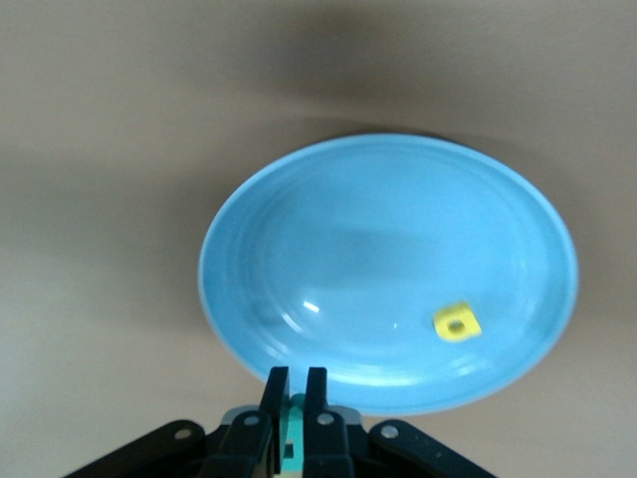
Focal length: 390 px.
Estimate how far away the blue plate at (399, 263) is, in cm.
20.4
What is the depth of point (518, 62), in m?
0.159
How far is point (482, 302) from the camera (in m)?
0.224
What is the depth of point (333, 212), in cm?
20.3
